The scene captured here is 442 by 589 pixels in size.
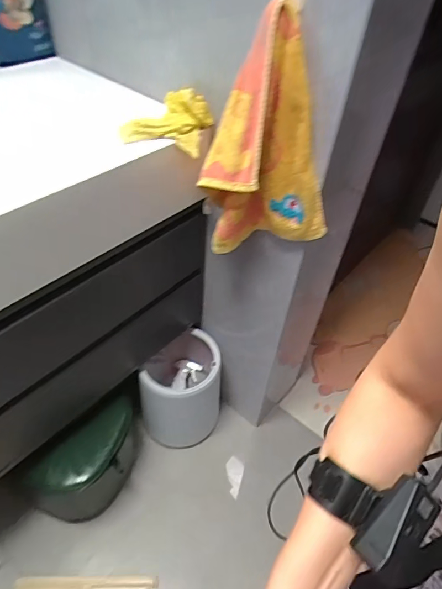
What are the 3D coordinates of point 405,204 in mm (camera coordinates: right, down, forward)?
(838, -407, 1838)

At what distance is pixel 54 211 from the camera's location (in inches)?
23.23

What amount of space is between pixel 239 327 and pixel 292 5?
0.741 m

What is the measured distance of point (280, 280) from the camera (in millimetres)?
977

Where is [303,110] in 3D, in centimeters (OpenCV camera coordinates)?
(11.8, -26.4, 58.0)

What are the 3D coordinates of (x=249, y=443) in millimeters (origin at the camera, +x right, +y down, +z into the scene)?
(88, 459, 1250)

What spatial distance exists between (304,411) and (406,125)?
1.101m

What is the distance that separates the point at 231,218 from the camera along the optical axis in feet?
2.396

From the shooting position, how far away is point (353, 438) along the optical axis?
0.335 meters

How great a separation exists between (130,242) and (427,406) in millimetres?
574

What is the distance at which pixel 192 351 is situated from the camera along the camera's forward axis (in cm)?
125.8

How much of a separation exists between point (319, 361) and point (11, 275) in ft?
3.664

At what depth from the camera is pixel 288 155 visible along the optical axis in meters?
0.645

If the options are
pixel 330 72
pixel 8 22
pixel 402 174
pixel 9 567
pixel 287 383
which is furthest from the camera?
pixel 402 174

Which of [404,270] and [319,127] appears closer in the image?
[319,127]

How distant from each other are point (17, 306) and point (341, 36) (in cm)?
59.4

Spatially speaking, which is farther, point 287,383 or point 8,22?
point 287,383

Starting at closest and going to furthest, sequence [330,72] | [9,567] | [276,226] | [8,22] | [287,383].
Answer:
1. [330,72]
2. [276,226]
3. [8,22]
4. [9,567]
5. [287,383]

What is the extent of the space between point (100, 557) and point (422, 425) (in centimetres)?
105.1

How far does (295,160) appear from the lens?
2.101 ft

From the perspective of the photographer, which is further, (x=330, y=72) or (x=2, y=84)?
(x=2, y=84)

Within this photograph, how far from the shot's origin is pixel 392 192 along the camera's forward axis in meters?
1.738

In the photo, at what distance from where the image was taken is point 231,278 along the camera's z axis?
0.984m
